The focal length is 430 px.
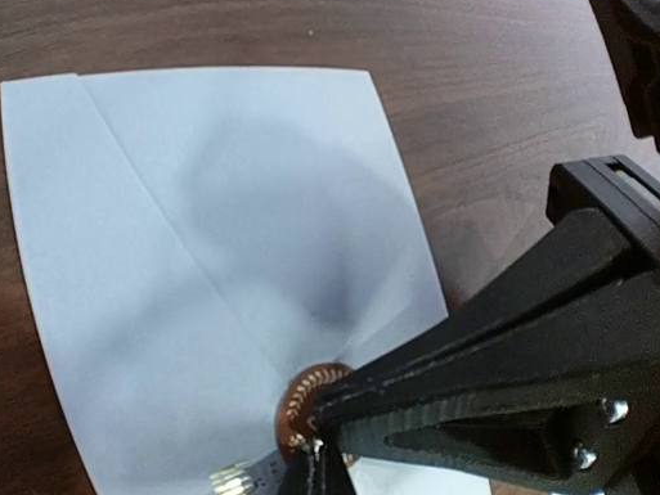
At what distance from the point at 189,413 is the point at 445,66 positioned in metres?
0.162

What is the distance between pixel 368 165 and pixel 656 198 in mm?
84

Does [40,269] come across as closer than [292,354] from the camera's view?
Yes

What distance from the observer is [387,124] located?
0.139 metres

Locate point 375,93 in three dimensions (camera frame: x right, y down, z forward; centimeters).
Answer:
(1.5, -5.2, 13.9)

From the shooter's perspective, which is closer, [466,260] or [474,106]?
[466,260]

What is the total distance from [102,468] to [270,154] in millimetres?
85

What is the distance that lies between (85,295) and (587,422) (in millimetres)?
112

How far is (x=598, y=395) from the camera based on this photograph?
2.58 inches

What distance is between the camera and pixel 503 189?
174mm

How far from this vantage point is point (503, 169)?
17.8 cm

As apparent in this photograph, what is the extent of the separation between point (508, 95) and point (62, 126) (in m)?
0.197

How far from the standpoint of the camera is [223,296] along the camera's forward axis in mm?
95

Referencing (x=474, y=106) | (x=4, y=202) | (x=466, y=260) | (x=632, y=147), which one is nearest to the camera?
(x=4, y=202)

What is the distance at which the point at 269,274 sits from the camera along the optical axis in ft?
0.337

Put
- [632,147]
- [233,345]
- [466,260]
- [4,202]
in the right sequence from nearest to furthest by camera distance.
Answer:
[4,202] < [233,345] < [466,260] < [632,147]

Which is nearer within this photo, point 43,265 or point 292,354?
point 43,265

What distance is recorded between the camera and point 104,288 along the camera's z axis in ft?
0.264

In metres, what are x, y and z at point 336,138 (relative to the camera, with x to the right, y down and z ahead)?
(0.002, -0.032, 0.124)

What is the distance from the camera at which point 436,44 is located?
0.170 meters

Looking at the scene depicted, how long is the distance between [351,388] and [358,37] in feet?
0.383

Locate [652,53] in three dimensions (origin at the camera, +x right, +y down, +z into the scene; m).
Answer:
(0.053, -0.031, 0.052)

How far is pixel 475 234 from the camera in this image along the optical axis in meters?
0.155
